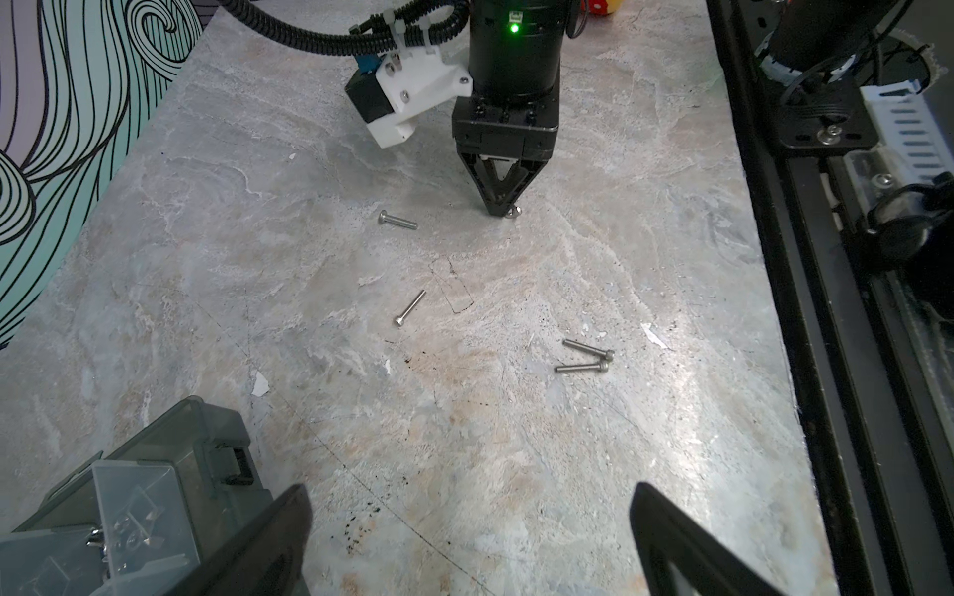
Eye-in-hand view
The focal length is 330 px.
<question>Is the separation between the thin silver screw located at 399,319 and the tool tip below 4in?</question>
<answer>no</answer>
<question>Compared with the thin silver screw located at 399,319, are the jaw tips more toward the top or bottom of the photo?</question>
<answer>bottom</answer>
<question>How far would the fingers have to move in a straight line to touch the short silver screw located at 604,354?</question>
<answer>approximately 7.0in</answer>
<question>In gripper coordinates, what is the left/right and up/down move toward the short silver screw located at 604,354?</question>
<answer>3.8in to the right / 2.2in down</answer>
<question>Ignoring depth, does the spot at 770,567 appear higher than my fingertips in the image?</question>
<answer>no</answer>
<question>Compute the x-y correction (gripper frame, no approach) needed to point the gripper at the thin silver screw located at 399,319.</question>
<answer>2.4in to the left / 2.1in down</answer>
